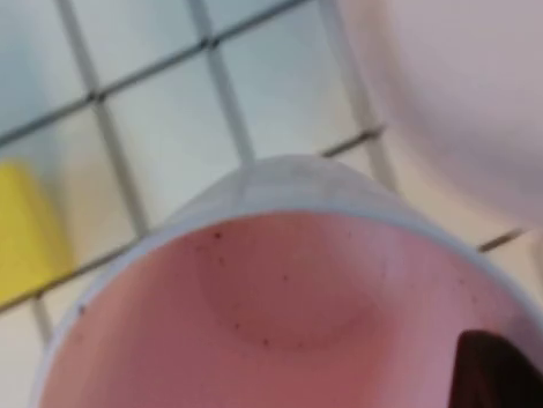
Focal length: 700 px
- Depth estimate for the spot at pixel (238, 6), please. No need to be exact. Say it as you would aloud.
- twenty-three centimetres
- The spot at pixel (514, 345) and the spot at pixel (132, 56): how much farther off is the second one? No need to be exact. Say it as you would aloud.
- twelve centimetres
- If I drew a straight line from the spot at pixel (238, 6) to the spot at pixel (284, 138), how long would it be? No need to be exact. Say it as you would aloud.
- five centimetres
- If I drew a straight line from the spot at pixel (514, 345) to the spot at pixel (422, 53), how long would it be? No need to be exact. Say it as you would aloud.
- fifteen centimetres
